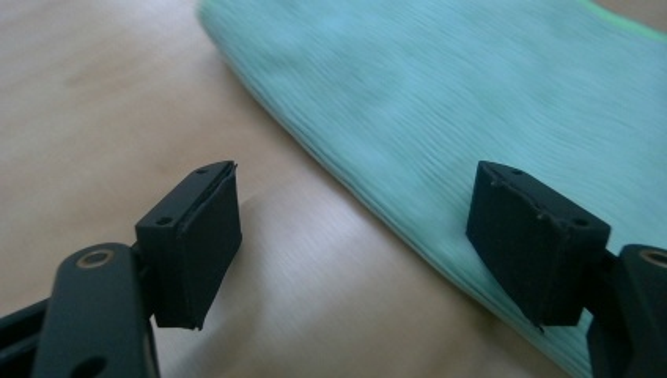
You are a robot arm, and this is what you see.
1. What depth would a depth sensor at the camera report for pixel x=233, y=290?
0.100 m
2. Tell me which of pixel x=452, y=304 and pixel x=427, y=73 is more distant from the lens.
pixel x=427, y=73
3. Estimate how far from the lens pixel x=315, y=262 is.
0.104 m
